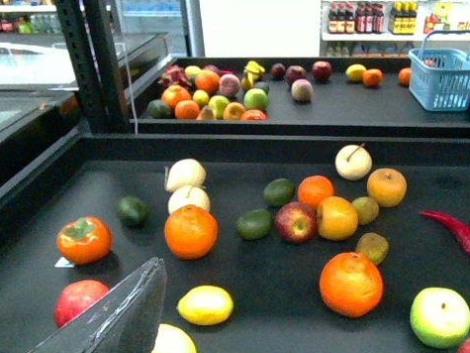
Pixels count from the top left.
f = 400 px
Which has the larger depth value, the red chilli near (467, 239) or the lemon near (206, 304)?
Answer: red chilli
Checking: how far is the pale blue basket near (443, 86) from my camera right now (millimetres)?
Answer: 1288
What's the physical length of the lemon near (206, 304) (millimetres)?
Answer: 83
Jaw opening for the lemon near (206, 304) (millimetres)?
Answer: 56
